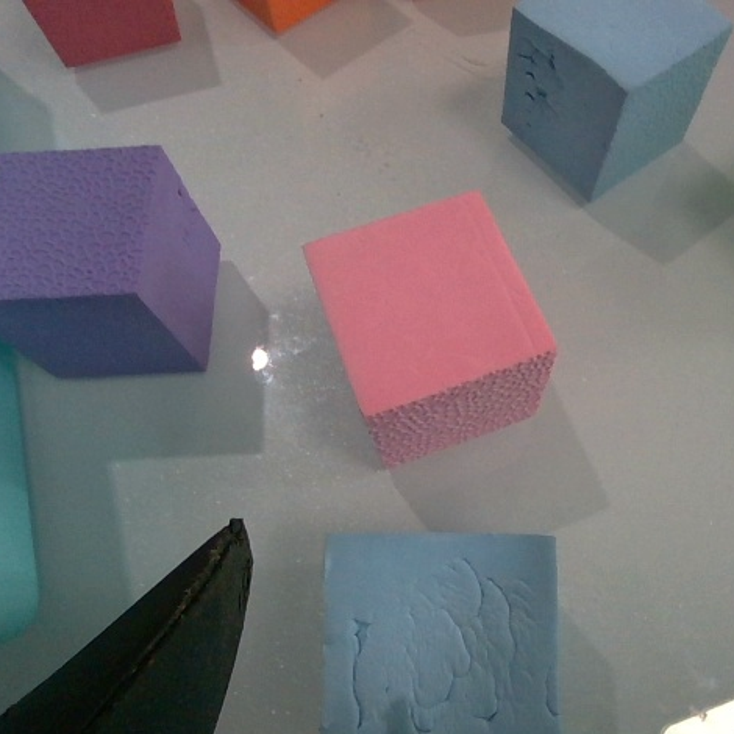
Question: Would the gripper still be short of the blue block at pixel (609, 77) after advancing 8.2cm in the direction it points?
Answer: yes

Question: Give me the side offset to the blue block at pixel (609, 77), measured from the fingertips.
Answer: right: 5.5cm

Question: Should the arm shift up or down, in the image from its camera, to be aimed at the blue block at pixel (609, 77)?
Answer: up

